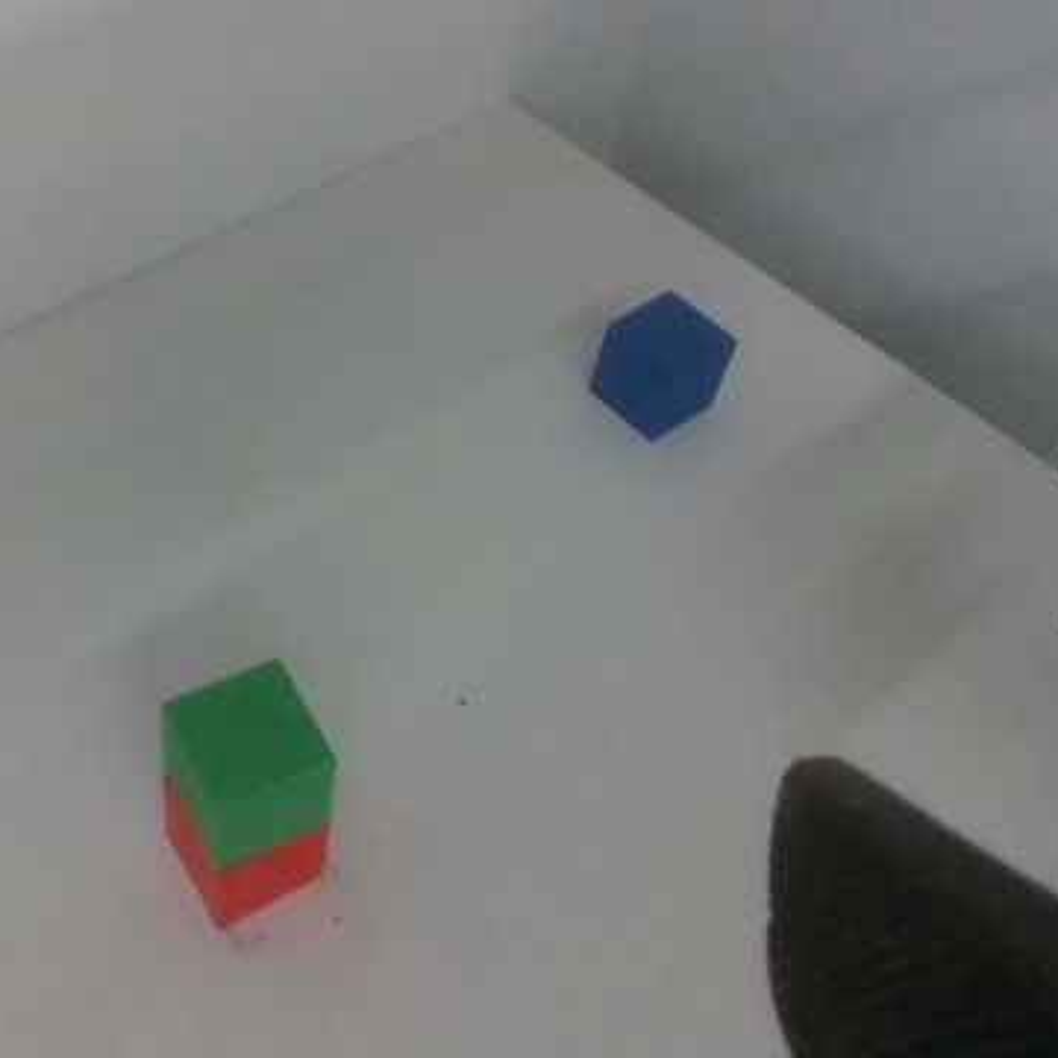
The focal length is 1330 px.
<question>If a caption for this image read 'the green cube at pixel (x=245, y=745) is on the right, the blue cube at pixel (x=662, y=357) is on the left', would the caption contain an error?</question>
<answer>yes</answer>
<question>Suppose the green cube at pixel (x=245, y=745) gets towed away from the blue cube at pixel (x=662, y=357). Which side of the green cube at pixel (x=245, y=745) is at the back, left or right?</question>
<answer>right</answer>
